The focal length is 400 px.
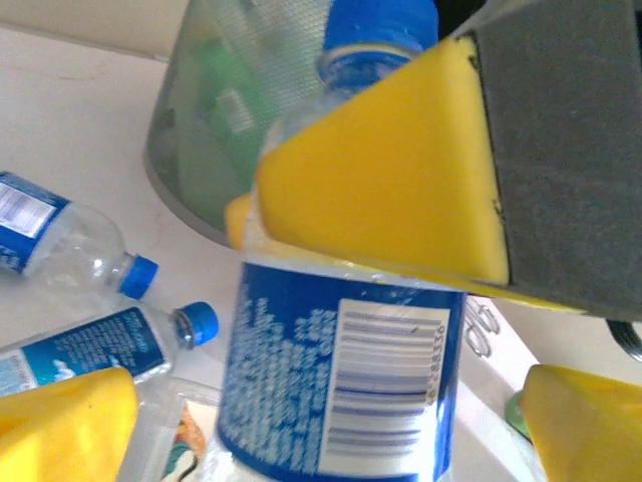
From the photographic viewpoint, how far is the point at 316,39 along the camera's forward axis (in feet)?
0.815

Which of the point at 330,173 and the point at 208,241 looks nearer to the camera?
the point at 330,173

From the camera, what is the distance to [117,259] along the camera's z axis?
275 mm

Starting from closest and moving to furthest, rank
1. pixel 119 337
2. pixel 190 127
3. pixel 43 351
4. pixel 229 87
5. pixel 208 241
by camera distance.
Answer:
pixel 43 351
pixel 119 337
pixel 229 87
pixel 190 127
pixel 208 241

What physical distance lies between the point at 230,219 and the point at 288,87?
18.4 centimetres

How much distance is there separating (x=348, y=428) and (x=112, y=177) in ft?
1.189

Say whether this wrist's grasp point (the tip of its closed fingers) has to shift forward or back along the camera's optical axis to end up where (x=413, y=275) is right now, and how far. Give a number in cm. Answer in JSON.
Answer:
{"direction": "back", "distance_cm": 3.5}

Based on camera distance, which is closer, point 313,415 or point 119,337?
point 313,415

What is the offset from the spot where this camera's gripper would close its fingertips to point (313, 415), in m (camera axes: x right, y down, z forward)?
(-0.003, 0.000, -0.015)

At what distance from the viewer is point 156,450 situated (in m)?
0.200

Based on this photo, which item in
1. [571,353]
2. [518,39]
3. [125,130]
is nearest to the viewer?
[518,39]

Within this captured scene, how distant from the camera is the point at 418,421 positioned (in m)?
0.082

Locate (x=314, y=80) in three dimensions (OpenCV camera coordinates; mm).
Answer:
(-5, -108, 267)

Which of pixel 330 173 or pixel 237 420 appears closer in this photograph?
pixel 330 173

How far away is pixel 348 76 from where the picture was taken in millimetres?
96

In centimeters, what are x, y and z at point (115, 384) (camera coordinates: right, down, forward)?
(-4.6, 3.2, 8.7)

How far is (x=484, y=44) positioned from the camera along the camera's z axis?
0.176ft

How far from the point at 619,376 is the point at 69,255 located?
2.460 ft

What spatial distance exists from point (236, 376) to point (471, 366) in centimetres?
48.5

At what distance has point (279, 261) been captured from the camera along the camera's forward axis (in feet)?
0.256

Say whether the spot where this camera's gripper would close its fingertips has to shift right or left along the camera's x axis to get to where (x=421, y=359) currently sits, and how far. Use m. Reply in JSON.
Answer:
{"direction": "right", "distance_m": 0.019}

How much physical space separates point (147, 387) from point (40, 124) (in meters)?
0.273

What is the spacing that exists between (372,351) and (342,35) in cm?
7.5

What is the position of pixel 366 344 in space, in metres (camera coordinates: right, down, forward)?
(0.009, 0.020, 0.077)

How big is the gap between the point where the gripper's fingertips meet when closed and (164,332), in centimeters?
18.5

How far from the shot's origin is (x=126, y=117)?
1.394 ft

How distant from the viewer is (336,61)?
0.099 m
